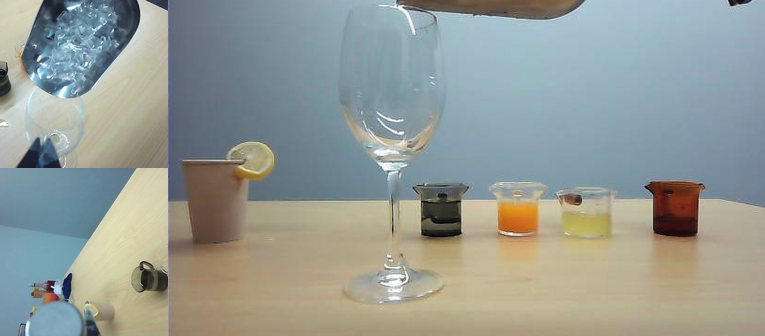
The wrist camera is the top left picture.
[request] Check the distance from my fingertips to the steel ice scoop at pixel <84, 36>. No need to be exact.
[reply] 0.19 m away.
